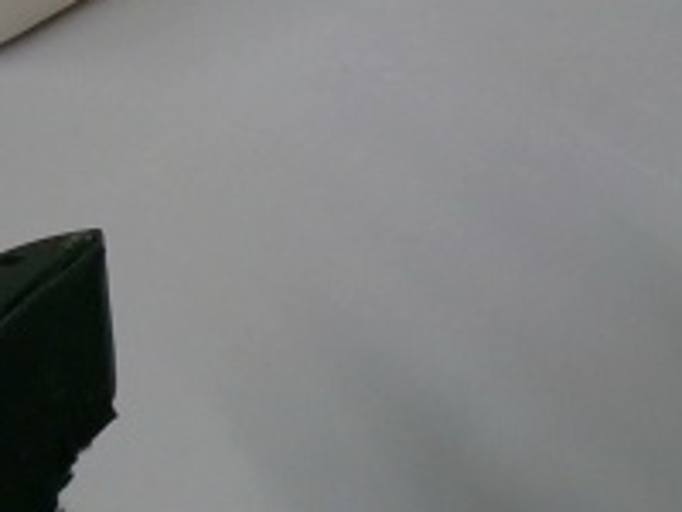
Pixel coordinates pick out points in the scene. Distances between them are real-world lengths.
the spot at pixel x=196, y=462 to the spot at pixel x=219, y=254 dist: 6.5 centimeters
the spot at pixel x=322, y=462 to the spot at pixel x=560, y=380 dist: 6.2 centimeters
the spot at pixel x=485, y=39 to the spot at pixel x=117, y=107 dist: 14.2 centimeters
distance camera to the spot at pixel x=117, y=107: 28.8 centimeters
farther from camera (the spot at pixel x=196, y=462 vs the spot at pixel x=485, y=39): The spot at pixel x=485, y=39
nearer the camera, the spot at pixel x=219, y=254 or the spot at pixel x=560, y=380: The spot at pixel x=560, y=380
the spot at pixel x=254, y=281 distance to camera: 22.3 centimeters
the spot at pixel x=322, y=462 distance from viewpoint: 18.6 centimeters
